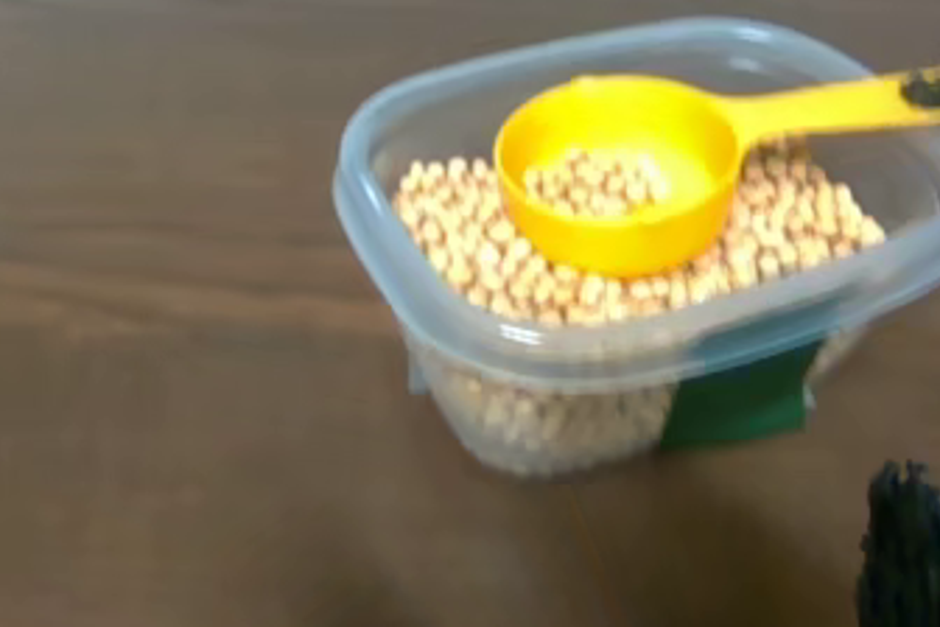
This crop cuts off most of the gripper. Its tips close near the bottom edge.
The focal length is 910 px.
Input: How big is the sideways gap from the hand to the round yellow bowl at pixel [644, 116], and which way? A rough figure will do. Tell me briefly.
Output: Around 74 mm right.
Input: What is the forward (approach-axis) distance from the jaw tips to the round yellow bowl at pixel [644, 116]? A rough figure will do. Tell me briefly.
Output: Roughly 183 mm ahead of the tips.
